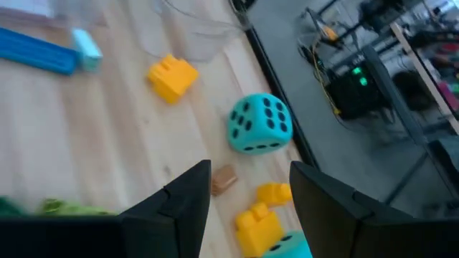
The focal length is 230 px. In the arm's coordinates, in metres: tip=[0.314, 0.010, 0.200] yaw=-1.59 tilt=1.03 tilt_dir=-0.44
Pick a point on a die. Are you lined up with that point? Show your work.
Die: at (259, 123)
Going straight down, the gripper lands at: (130, 226)
Offset right in the picture: about 0.137 m
Offset up in the picture: about 0.147 m
Picture right, in the arm's axes = (cos(yaw), sin(yaw)) = (cos(-1.59), sin(-1.59)) = (-0.019, -1.000)
Picture up, in the arm's axes = (-sin(yaw), cos(yaw)) = (1.000, -0.019)
Move = offset right * picture right + offset up * picture up = 0.137 * (-0.019, -1.000) + 0.147 * (1.000, -0.019) = (0.144, -0.140) m
New position = tip + move = (0.314, 0.010) + (0.144, -0.140) = (0.458, -0.130) m
Distance to move = sqrt(0.144^2 + (-0.140)^2) = 0.201 m
Lined up (within 0.02 m)? 0.201 >= 0.02, so no
